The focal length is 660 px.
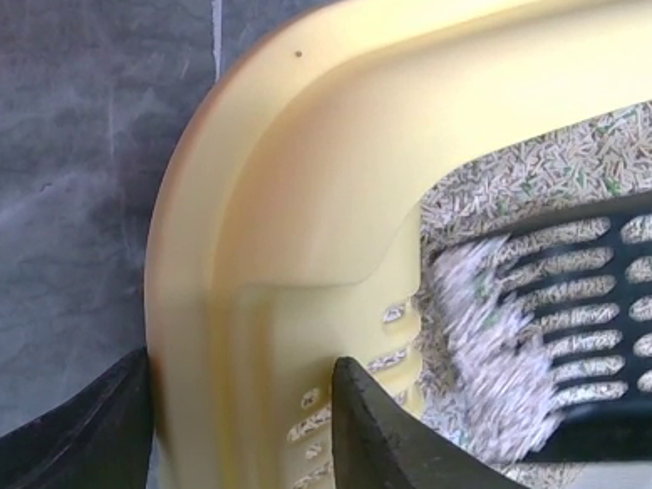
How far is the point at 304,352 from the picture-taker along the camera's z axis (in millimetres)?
136

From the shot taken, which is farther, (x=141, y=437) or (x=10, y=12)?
(x=10, y=12)

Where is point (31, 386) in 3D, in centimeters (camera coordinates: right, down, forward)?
(-9.1, 4.4, 19.3)

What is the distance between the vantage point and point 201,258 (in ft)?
0.418

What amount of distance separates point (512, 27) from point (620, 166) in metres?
0.204

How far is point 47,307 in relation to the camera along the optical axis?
0.634 ft

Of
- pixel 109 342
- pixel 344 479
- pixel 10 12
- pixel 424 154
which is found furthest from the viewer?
pixel 109 342

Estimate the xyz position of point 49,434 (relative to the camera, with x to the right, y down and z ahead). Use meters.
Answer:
(-0.040, 0.027, 0.090)

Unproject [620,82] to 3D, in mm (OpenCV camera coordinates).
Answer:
(66, -36, 156)

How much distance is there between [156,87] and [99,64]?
0.74 inches

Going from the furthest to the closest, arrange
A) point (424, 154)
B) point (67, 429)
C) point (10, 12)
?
point (10, 12) > point (424, 154) > point (67, 429)

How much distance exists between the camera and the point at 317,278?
0.132m

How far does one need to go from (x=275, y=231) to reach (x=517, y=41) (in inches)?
2.77

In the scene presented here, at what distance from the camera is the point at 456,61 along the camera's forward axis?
0.476ft

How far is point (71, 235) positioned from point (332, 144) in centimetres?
10.1

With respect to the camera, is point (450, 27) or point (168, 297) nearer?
point (168, 297)

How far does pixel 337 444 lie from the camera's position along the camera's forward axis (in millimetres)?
128

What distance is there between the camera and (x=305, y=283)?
0.132m

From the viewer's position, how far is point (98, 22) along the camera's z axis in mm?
192

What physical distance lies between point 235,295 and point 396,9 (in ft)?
0.233

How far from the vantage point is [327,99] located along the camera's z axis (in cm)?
13.6

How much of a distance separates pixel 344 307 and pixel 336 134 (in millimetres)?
36

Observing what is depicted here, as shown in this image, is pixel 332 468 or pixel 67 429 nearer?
pixel 67 429
